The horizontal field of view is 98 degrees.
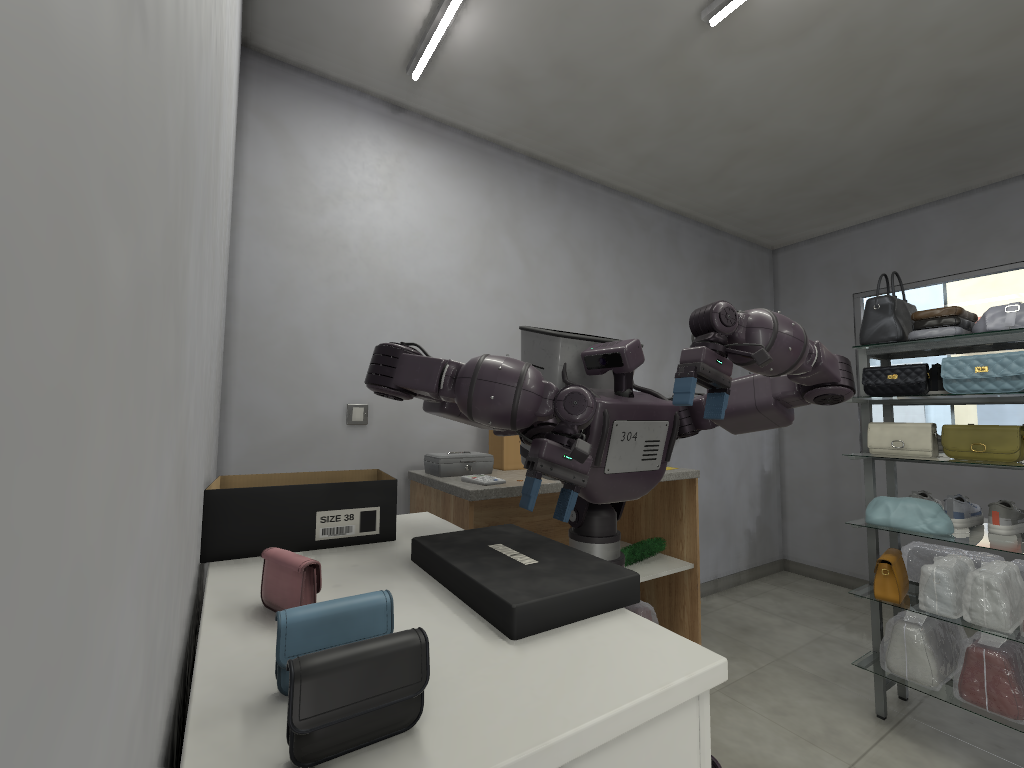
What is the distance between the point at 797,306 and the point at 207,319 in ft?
13.200

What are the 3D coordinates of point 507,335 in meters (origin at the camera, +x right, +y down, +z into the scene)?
(-0.023, -0.248, 2.286)

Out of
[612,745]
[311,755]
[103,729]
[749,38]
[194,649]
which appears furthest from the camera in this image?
[749,38]

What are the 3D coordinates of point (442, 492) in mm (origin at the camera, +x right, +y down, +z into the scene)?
(-255, 398, 1637)

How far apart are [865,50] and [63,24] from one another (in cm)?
248.6

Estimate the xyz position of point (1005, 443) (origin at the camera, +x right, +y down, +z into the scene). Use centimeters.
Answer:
(164.3, 19.8, 148.8)

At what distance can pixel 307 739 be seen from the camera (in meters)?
0.299

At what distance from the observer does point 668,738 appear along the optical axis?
16.17 inches

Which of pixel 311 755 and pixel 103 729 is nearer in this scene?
pixel 103 729

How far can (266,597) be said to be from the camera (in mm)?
544

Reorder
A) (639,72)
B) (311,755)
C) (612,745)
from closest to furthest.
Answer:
(311,755) → (612,745) → (639,72)

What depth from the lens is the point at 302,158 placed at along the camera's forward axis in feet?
5.936

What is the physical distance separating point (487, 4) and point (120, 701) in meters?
1.974

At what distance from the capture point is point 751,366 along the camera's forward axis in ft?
2.916

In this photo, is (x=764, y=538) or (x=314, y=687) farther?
(x=764, y=538)

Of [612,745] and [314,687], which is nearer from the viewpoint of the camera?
[314,687]

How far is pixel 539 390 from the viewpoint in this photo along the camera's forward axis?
2.440 ft

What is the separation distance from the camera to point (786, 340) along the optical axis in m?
0.849

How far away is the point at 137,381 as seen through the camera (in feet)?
0.538

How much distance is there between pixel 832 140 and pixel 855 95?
1.116 ft

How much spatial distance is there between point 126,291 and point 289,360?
5.799ft

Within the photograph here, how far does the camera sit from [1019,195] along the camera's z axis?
2.562m

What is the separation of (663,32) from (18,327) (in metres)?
2.122
